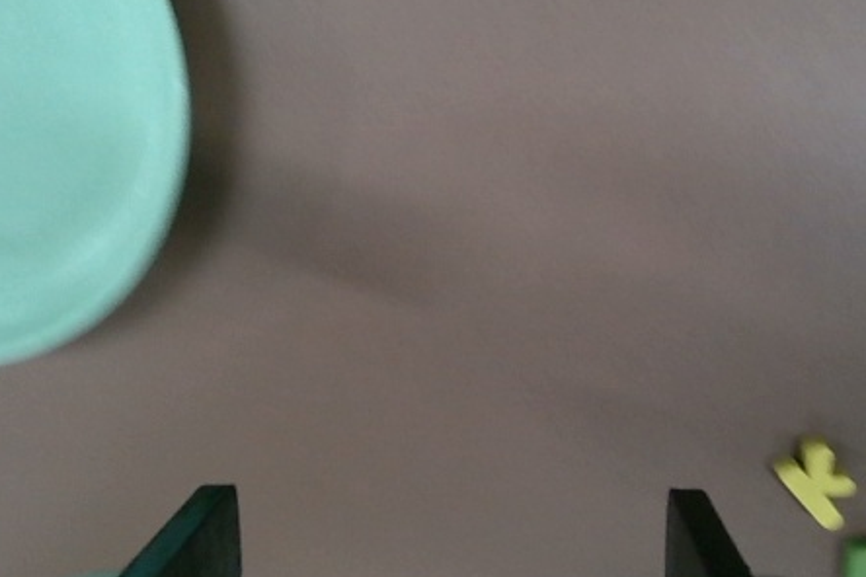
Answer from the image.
gripper approach distance the green plate at column 32, row 108 - 10.4 cm
the green plate at column 32, row 108 side relative to gripper (left/right) - Left
Cam-frame fingertip up/down to face the green plate at column 32, row 108 - Up
